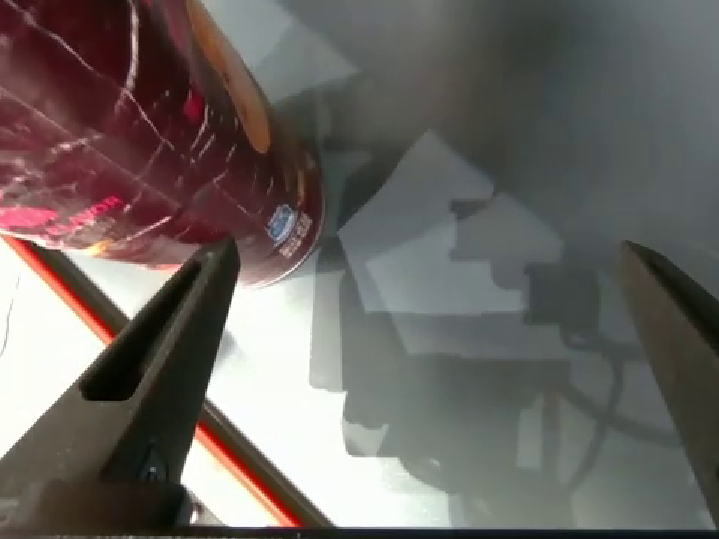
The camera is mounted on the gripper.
Query: Camera-to-point column 502, row 407 range? Give it in inches. Just the number.
Result: 7.7
Query: please estimate depth for point column 706, row 387
Give it in inches. Just the number.
Result: 3.2
Query: Out of point column 384, row 490 and point column 466, row 53, which one is the farther away?
Result: point column 466, row 53
Query: Note to self: check how much farther point column 487, row 69 is from the camera than point column 12, row 508. Give it in inches. Just the number.
Result: 6.6
Query: If I drew a straight line from point column 466, row 53 to point column 706, row 387, how long would it be? Give it in inches. Just the number.
Result: 7.8
Query: I'm wondering how far point column 384, row 490 is from point column 120, row 66. Give it in inches. Just the number.
Result: 6.8
Query: If I'm looking through this camera, how far away is point column 120, row 66? Give it in inches. Just the number.
Result: 3.0
Query: I need the actual distance from point column 502, row 407 to point column 487, row 69, not the on-screen one. Give it in inches. Just the number.
Result: 6.2
